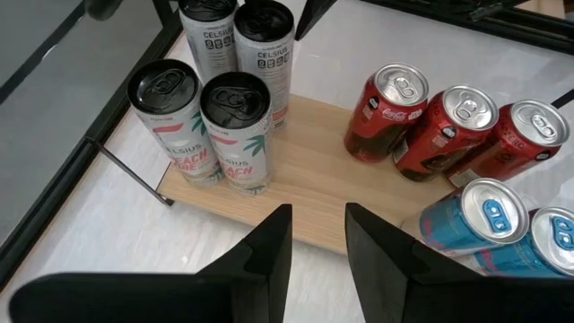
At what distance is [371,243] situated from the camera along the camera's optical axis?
77 mm

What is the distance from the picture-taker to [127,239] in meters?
0.370

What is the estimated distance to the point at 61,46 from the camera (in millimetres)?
1578

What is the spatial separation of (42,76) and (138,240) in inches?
64.40

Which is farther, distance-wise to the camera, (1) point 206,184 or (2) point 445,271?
(1) point 206,184

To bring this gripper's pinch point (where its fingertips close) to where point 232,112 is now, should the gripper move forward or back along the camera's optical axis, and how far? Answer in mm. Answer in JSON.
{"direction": "forward", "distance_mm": 114}

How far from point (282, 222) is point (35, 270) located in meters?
0.417

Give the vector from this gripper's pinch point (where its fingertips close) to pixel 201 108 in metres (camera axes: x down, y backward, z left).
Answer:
(-0.063, -0.114, 0.078)

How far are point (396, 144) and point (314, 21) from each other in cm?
18.0

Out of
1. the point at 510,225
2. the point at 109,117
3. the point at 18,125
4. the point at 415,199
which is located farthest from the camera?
the point at 18,125

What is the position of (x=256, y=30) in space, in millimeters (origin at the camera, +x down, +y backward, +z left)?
(-115, -248, 28)

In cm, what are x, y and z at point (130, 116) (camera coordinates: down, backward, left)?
(-7.5, -44.5, 24.5)

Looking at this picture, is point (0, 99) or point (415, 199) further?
point (0, 99)

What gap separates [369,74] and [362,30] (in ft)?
0.357

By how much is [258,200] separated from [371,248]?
280 millimetres

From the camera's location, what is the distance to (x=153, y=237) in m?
0.373

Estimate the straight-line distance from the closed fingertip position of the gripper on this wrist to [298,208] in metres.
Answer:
0.242

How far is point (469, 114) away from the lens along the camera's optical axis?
277 millimetres

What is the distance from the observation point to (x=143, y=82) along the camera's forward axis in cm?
22.8

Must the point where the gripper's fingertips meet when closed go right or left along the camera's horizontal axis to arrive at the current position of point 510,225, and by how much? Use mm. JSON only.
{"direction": "right", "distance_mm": 158}

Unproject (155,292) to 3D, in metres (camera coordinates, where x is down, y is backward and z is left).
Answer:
(0.016, -0.035, 0.016)

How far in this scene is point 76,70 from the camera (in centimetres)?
150.3

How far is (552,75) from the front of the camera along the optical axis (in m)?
0.536

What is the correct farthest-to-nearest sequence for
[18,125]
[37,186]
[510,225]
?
[18,125]
[37,186]
[510,225]

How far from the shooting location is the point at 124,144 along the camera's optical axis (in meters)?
0.424

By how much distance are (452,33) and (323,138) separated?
0.395m

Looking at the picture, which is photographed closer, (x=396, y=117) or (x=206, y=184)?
(x=396, y=117)
